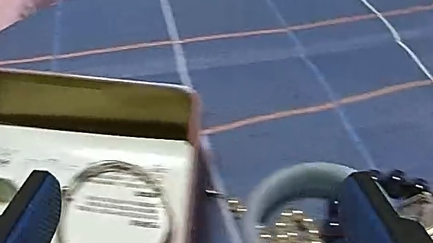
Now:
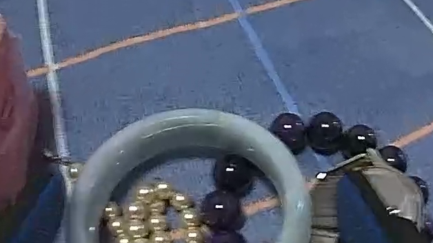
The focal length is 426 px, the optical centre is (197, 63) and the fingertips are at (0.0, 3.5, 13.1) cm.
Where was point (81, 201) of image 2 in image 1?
[246, 221]
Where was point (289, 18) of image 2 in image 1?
[369, 108]
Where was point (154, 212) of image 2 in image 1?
[290, 229]
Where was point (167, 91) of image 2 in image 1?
[290, 153]
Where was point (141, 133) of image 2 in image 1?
[287, 177]
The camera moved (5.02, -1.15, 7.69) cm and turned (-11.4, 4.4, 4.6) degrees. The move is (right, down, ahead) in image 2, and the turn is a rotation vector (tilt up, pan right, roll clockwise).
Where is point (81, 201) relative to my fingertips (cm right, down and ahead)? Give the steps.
Match in image 1: (246, 221)
Lens distortion: too large to triangulate
Depth by eye ≈ 12.1 cm
Right of the camera ≈ -3.5 cm
Down from the camera ≈ 4.2 cm
Offset = (right, down, depth) - fingertips = (-3.5, 4.2, 12.1) - (0.0, 3.5, 13.1) = (-3.5, 0.7, -1.0) cm
Between the fingers? maybe
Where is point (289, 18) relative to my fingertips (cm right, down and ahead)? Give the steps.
Match in image 1: (369, 108)
Lens distortion: too large to triangulate
Depth by eye ≈ 20.2 cm
Right of the camera ≈ 4.5 cm
Down from the camera ≈ -2.2 cm
Offset = (right, down, depth) - fingertips = (4.5, -2.2, 20.2) - (0.0, 3.5, 13.1) = (4.5, -5.7, 7.1) cm
Between the fingers? no
